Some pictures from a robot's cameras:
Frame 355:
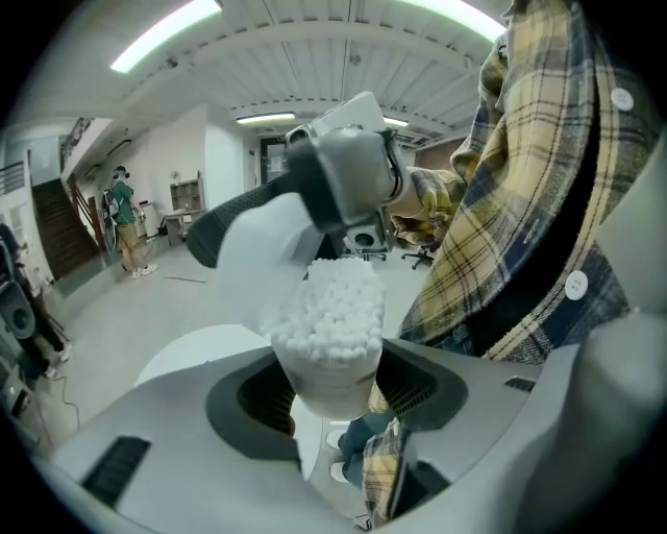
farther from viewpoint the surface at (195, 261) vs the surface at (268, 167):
surface at (268, 167)
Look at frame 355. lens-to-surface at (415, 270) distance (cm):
230
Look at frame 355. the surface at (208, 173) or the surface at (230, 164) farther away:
surface at (230, 164)
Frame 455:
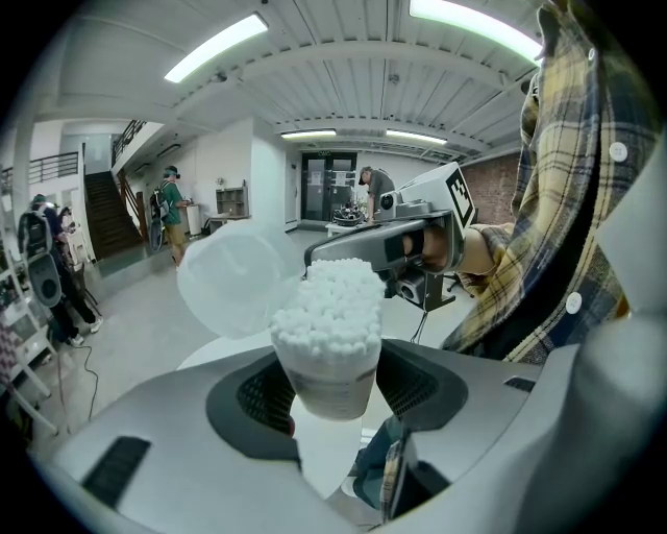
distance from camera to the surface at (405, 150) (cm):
371
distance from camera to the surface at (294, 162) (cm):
426
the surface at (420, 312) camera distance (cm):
166
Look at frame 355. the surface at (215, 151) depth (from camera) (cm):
232
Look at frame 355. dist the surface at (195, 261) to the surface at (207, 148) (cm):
221
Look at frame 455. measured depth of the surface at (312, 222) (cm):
536
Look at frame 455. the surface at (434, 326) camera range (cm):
144
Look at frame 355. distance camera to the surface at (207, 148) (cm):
211
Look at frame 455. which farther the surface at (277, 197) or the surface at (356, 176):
surface at (356, 176)
